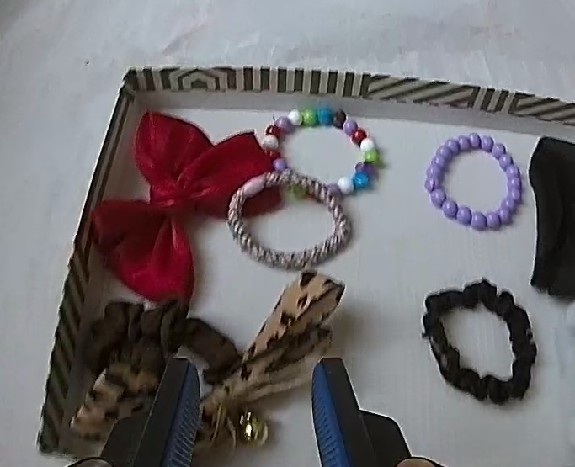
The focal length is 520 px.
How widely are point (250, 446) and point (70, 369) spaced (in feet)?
0.297

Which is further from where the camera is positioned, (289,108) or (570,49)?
(570,49)

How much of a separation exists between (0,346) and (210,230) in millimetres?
132

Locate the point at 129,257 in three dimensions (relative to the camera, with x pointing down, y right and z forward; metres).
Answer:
(0.012, -0.081, 0.256)

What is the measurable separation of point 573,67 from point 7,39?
462mm

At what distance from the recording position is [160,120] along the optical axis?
0.886ft

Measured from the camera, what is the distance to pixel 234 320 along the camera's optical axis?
10.03 inches

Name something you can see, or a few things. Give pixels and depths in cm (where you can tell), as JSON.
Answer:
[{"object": "purple bead bracelet", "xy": [475, 180]}, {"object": "leopard bow", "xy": [206, 349], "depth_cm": 22.7}, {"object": "braided ring", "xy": [290, 224]}, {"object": "multicolour bead bracelet", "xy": [325, 146]}, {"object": "black scrunchie", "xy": [480, 340], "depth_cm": 25.5}, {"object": "red bow", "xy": [165, 199], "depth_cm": 26.5}]

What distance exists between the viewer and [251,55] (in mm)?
351

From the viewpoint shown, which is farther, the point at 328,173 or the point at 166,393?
the point at 328,173

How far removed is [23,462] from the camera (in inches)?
8.23

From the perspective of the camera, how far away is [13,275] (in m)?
0.259

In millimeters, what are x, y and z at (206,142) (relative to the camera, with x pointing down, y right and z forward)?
(-51, -45, 284)

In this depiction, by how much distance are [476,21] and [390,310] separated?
0.811 feet

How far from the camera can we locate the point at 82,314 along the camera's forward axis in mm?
234

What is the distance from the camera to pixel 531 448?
0.226 meters

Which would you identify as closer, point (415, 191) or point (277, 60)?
point (415, 191)

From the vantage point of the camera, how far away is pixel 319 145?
0.314 metres
